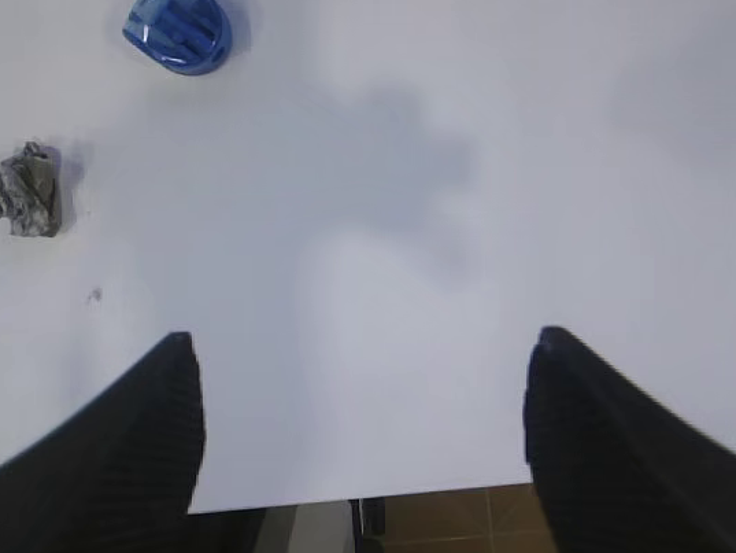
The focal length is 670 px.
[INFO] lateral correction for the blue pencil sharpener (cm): left: 7.1
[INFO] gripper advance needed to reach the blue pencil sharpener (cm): 18.6
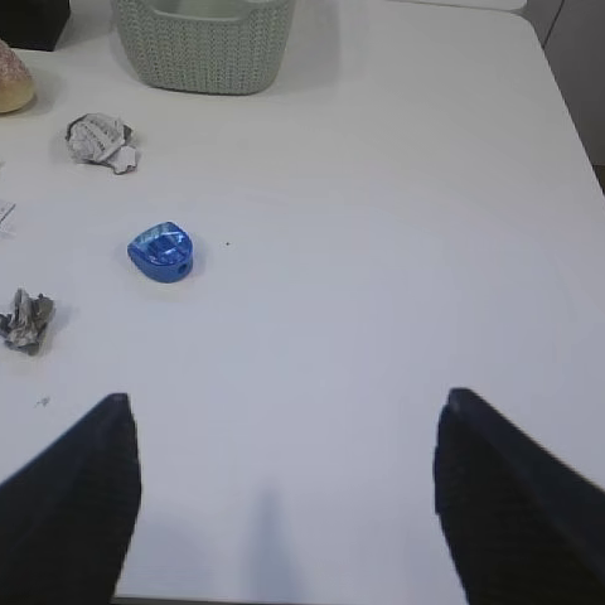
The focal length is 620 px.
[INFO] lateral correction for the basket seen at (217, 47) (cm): left: 4.6
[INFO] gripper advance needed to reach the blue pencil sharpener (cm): 27.9
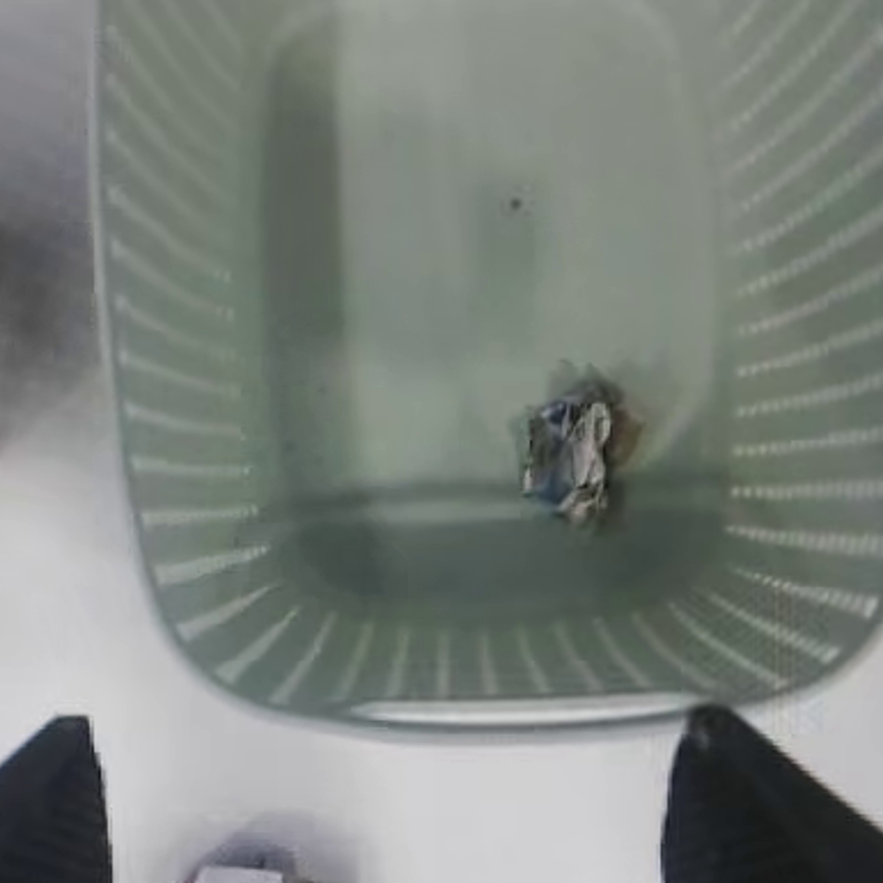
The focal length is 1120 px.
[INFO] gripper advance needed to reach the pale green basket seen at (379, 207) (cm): 21.4
